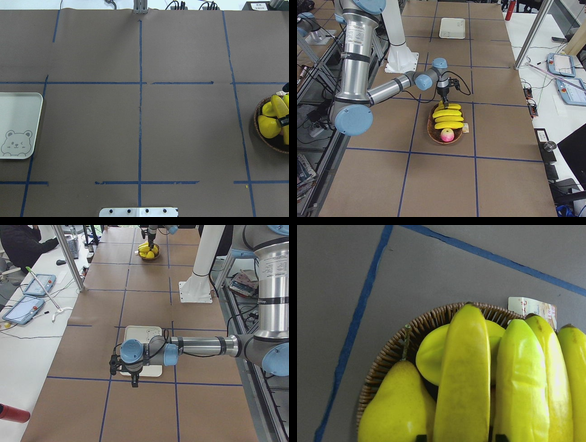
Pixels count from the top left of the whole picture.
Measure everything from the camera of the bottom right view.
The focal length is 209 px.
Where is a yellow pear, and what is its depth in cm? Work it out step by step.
Position in the image: (394, 406)
Edge pixels: (371, 401), (433, 401)
Size in the image = 433 − 371 = 62 px
True size ≈ 5.4 cm
Distance = focal length × true size / size in the image = 209 × 5.4 / 62 = 18.2 cm
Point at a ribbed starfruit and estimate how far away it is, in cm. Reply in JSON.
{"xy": [431, 354], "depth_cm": 18.8}
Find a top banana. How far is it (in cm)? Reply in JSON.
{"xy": [464, 374], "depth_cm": 14.1}
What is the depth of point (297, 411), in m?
0.22
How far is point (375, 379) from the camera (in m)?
0.20
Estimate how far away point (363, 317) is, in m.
0.24
